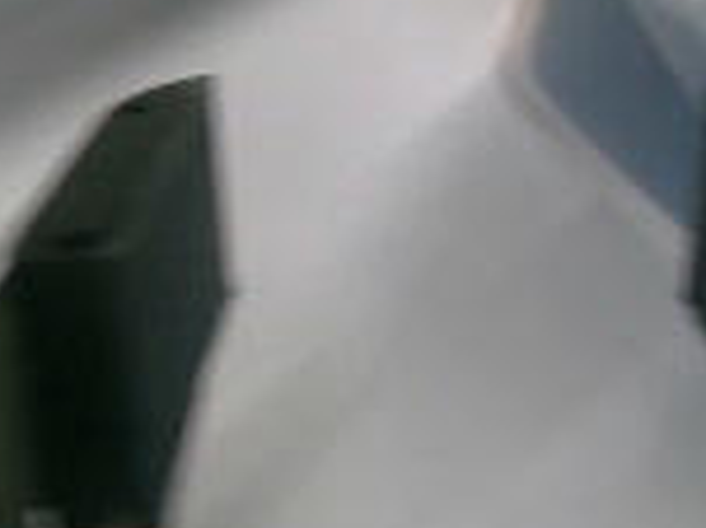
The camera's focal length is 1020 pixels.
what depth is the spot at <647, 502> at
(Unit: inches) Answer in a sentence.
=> The z-distance from the camera to the spot at <647, 502> is 5.6 in.
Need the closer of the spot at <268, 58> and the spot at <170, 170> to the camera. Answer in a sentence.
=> For the spot at <268, 58> versus the spot at <170, 170>, closer to the camera is the spot at <170, 170>.
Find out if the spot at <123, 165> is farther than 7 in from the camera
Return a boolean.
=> False
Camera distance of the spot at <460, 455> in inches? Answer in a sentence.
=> The spot at <460, 455> has a depth from the camera of 5.7 in.
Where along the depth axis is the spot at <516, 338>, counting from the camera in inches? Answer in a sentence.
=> The spot at <516, 338> lies at roughly 6.0 in from the camera.
